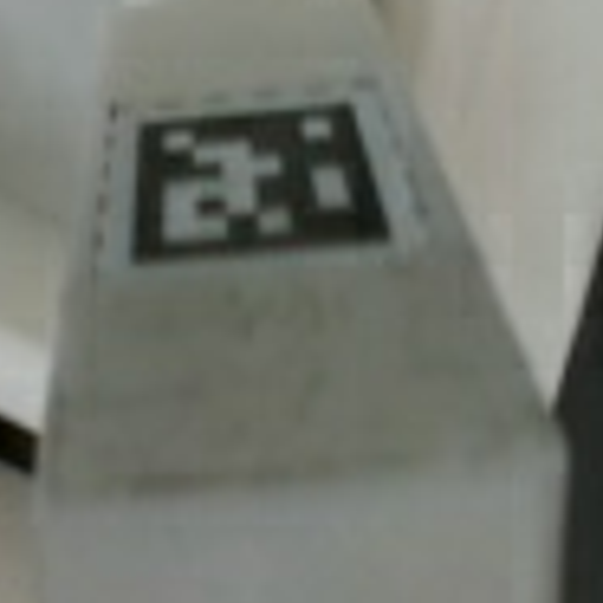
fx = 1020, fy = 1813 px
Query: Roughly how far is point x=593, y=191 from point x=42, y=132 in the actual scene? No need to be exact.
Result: Approximately 77 millimetres
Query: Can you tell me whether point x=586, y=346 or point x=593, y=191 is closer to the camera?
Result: Point x=593, y=191
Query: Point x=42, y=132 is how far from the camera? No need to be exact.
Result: Approximately 149 millimetres
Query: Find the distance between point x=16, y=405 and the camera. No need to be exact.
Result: Approximately 131 millimetres
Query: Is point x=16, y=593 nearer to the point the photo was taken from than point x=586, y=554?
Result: Yes
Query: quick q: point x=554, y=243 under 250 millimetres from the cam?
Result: Yes
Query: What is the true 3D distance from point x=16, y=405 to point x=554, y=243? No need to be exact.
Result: Approximately 70 millimetres
